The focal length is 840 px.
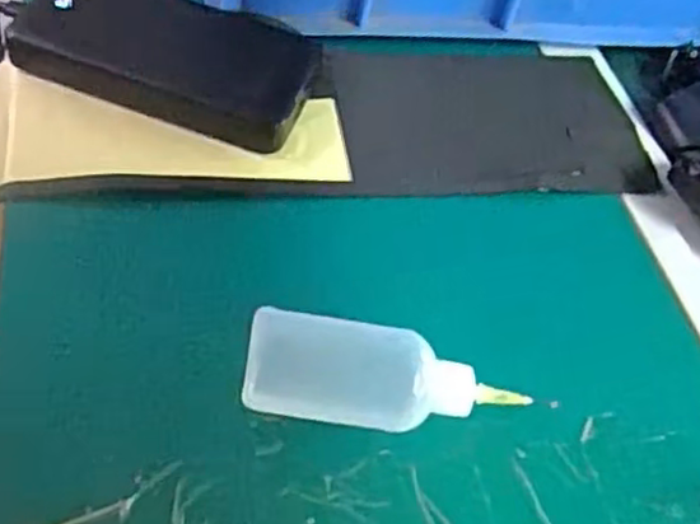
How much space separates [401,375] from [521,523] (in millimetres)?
68

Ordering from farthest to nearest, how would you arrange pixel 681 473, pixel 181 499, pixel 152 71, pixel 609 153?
pixel 609 153
pixel 152 71
pixel 681 473
pixel 181 499

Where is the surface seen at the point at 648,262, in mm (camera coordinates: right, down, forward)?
(142, -1, 422)

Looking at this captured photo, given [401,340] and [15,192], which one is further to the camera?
[15,192]

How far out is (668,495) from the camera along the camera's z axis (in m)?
0.341

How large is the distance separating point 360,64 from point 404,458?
235 millimetres

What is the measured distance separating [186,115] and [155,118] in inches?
0.65

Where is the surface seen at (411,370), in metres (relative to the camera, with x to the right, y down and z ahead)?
(0.022, 0.040, 0.319)

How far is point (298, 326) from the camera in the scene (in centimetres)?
31.9

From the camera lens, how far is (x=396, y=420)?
0.321 m

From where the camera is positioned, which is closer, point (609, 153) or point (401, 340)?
point (401, 340)

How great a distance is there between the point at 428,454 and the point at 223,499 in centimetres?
7.8

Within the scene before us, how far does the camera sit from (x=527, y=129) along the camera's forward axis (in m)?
0.448

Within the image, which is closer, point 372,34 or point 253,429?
point 253,429

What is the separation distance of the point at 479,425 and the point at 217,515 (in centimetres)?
10.7

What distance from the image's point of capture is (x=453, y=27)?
491mm

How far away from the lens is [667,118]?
479mm

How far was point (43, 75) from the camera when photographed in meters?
0.420

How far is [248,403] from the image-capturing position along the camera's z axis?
0.319 metres

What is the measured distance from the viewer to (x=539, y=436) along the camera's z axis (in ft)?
1.135

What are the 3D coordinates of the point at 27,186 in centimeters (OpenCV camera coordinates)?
(-15.0, -3.5, 37.6)

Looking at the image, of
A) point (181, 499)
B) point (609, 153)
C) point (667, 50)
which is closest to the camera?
point (181, 499)

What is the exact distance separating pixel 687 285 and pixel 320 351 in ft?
0.643
